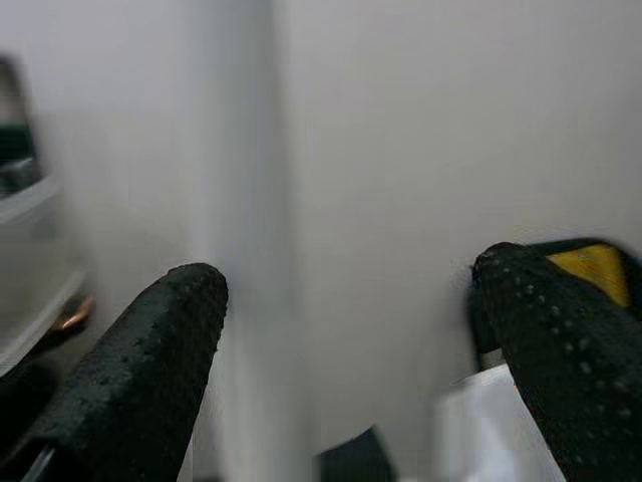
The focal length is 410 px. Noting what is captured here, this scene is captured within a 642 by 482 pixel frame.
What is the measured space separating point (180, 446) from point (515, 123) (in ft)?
2.923

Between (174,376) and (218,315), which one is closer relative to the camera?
(174,376)

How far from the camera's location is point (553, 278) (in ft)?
0.253

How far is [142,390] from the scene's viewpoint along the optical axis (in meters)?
0.060

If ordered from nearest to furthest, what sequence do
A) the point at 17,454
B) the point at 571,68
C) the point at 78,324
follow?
1. the point at 17,454
2. the point at 78,324
3. the point at 571,68

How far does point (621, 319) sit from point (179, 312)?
75mm

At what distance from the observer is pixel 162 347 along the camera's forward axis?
0.215ft

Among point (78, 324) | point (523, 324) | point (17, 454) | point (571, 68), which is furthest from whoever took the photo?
point (571, 68)

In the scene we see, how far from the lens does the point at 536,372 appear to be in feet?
0.241

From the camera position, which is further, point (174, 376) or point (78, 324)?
point (78, 324)

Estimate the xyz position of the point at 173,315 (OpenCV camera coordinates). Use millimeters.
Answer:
(-27, 14, 72)

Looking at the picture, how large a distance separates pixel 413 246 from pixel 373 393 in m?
0.355

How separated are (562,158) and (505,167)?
126 millimetres

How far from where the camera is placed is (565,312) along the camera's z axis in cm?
6.9

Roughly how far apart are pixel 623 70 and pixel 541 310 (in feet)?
3.272

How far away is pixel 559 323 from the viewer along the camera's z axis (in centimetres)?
6.9

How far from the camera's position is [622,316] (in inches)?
2.60

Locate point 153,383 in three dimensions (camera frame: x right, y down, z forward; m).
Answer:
(-0.027, 0.022, 0.062)

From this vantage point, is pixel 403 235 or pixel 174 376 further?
pixel 403 235

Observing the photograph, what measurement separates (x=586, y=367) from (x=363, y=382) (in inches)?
35.25

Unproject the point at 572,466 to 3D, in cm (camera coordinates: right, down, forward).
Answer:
(3.9, 3.7, 6.5)

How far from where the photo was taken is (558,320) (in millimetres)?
70

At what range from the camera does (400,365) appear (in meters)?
0.919
